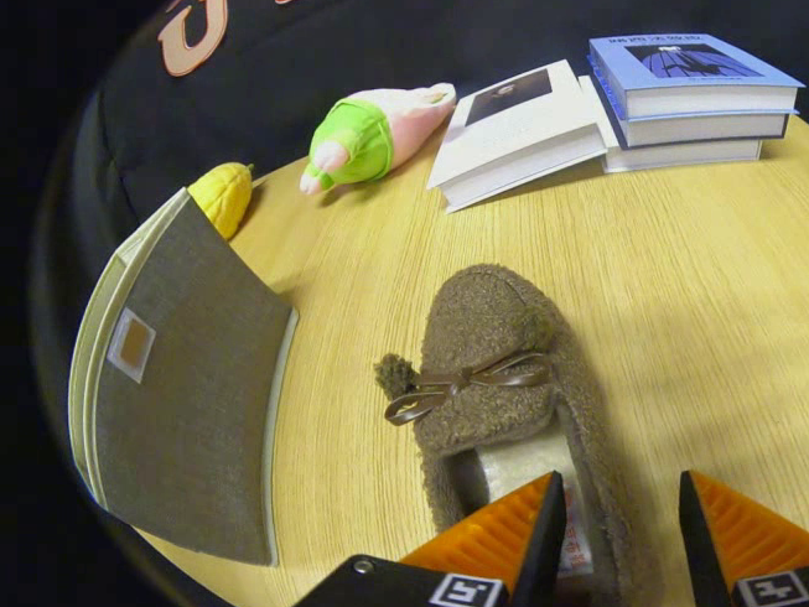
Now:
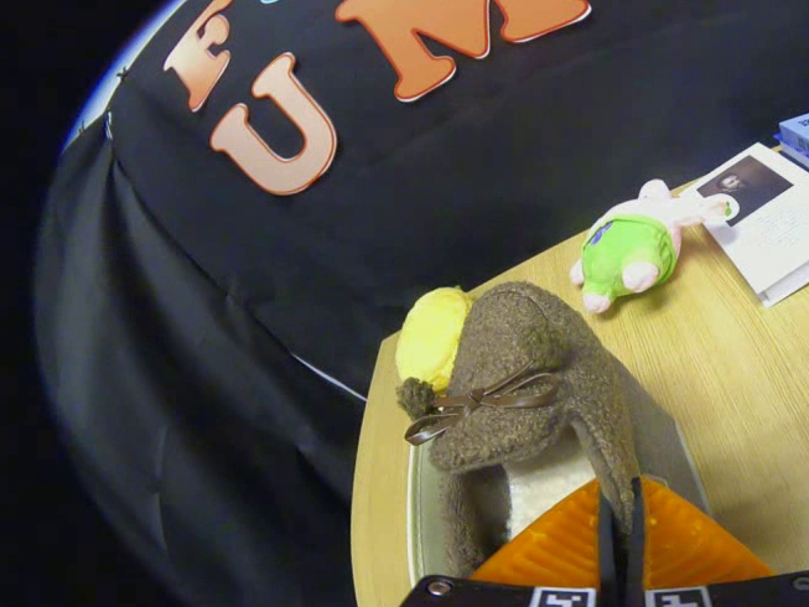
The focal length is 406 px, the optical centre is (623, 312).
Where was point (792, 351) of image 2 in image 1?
[429, 264]
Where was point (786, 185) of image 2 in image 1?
[545, 91]
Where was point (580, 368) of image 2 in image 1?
moved
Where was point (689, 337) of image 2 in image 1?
[363, 232]
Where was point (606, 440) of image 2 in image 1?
moved
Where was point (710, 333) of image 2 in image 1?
[376, 234]
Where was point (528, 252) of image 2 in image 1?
hidden
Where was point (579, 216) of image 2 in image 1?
hidden
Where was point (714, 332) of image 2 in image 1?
[380, 233]
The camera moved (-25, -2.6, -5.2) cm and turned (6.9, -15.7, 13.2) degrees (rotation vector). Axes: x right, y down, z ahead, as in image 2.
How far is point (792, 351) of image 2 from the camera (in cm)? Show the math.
Match in image 1: (429, 264)
Lens distortion: too large to triangulate
Depth by eye ≈ 39.8 cm
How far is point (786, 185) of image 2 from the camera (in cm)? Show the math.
Match in image 1: (545, 91)
Lens distortion: too large to triangulate
Depth by eye ≈ 49.1 cm
